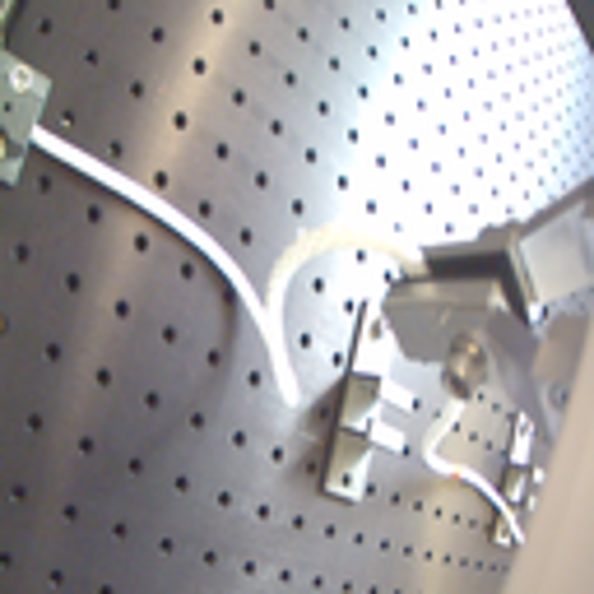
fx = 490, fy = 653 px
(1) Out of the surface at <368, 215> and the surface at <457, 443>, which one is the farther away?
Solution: surface at <457, 443>
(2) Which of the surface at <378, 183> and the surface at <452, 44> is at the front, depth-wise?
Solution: surface at <378, 183>
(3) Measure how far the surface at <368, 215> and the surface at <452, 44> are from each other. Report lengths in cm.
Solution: 14.8
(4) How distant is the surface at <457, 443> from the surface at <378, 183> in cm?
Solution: 16.0
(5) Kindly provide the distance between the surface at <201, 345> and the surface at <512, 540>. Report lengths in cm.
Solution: 32.9
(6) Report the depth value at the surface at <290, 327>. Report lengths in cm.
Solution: 26.3
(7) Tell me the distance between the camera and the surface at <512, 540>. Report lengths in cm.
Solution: 39.9
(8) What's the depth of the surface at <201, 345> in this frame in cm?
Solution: 23.4
